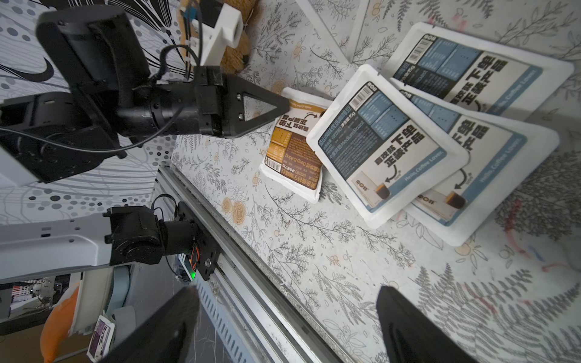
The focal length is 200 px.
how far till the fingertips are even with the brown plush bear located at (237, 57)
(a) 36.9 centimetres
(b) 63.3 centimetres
a
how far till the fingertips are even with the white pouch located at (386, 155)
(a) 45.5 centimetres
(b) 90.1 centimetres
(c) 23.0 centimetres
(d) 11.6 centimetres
d
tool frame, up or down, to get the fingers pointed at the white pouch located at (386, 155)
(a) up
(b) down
a
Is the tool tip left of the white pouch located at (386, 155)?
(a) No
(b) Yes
b
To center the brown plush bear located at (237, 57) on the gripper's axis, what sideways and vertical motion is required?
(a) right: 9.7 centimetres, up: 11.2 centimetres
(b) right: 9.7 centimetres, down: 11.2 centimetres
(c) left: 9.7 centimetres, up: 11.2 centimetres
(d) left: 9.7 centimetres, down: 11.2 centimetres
c
